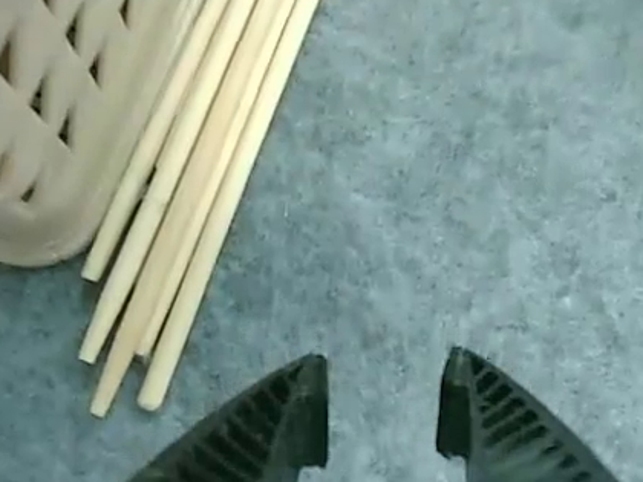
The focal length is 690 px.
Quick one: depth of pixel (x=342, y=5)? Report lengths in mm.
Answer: I'd estimate 198 mm.
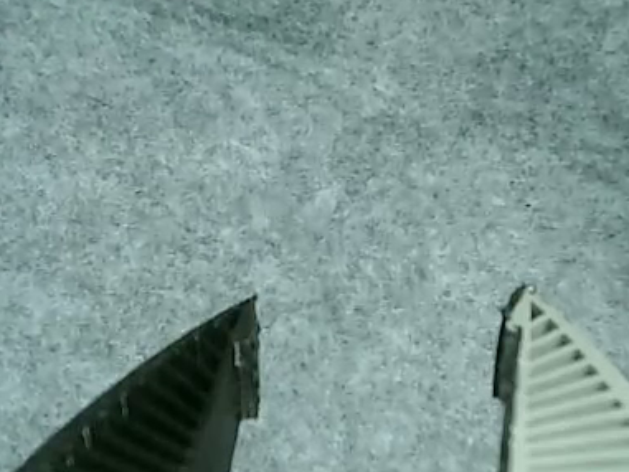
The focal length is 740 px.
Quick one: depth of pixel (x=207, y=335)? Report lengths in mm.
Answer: I'd estimate 121 mm.
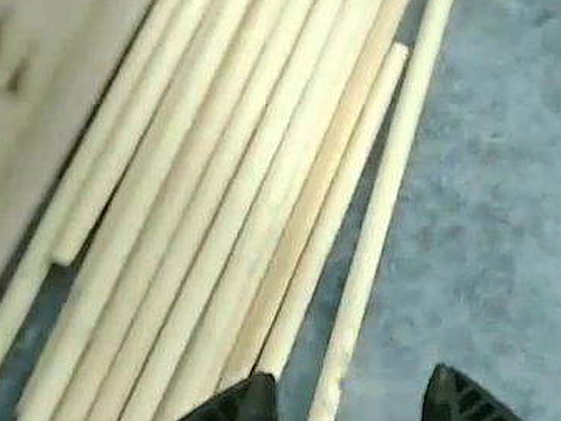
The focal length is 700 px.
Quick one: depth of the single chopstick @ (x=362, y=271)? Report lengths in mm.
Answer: I'd estimate 159 mm.
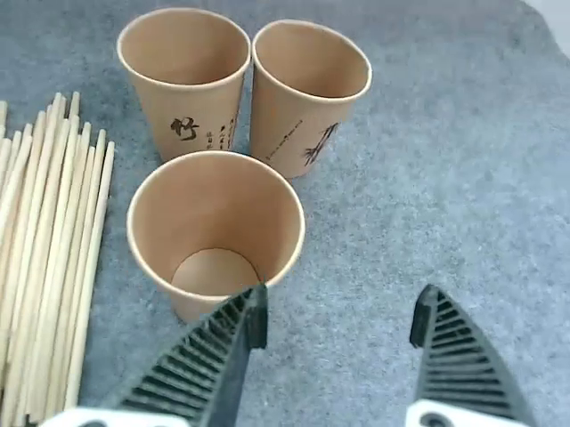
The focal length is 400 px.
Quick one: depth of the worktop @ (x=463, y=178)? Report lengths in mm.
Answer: I'd estimate 334 mm.
